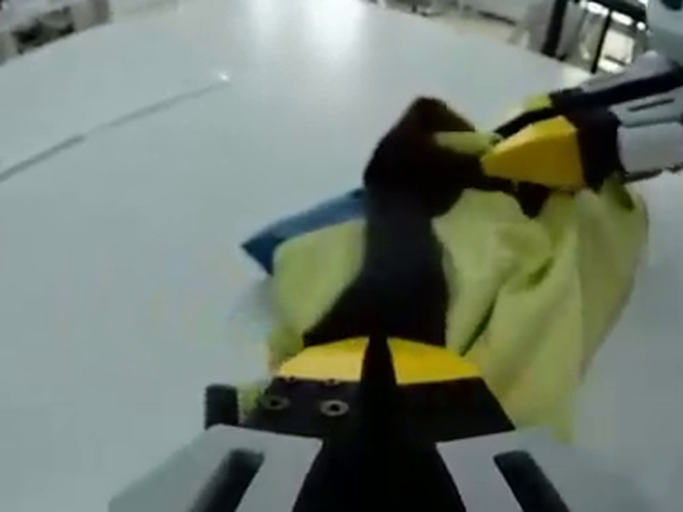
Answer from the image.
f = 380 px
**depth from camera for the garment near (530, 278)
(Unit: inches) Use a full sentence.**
The distance from the camera to the garment near (530, 278) is 5.3 inches.

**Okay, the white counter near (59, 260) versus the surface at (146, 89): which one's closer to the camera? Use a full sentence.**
Between the white counter near (59, 260) and the surface at (146, 89), the one more in the foreground is the white counter near (59, 260).

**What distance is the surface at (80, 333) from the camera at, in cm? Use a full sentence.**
The surface at (80, 333) has a depth from the camera of 15.3 centimeters.

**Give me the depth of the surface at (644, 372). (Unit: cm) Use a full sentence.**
The camera sees the surface at (644, 372) at a depth of 13.5 centimeters.

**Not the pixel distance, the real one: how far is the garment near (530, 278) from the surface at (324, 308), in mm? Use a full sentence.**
Measured point to point, the garment near (530, 278) and the surface at (324, 308) are 80 millimeters apart.

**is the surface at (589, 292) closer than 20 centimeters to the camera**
yes

